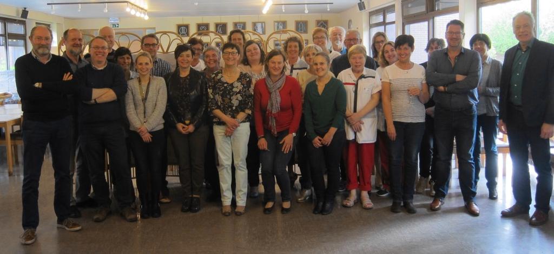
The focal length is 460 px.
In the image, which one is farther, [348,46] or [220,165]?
[348,46]

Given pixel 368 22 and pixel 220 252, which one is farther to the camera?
pixel 368 22

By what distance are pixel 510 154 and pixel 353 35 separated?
191cm

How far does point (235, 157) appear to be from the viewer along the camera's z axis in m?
3.88

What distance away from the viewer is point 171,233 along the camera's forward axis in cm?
348

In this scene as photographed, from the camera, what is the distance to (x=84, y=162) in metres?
4.02

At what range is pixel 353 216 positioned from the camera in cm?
381

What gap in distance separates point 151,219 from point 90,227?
1.57 feet

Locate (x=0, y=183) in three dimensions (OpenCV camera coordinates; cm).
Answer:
(-316, 65, 521)

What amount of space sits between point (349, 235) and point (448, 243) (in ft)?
2.26

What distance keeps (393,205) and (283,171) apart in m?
1.01

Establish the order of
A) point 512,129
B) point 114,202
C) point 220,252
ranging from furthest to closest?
1. point 114,202
2. point 512,129
3. point 220,252

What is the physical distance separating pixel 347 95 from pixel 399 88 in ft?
1.44

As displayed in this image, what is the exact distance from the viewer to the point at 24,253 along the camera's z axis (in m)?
3.14

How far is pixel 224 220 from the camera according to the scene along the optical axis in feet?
12.3

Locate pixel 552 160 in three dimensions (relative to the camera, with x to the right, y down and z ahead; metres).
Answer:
(2.79, 0.34, 4.62)

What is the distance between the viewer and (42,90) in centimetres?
316

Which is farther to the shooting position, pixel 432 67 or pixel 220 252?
pixel 432 67

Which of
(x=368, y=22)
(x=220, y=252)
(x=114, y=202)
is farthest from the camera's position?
(x=368, y=22)

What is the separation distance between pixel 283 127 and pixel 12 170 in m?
3.96

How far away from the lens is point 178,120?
12.5ft

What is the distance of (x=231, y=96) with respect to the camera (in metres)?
3.76

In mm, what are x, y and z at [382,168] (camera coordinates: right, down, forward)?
(1028, 410, 4453)
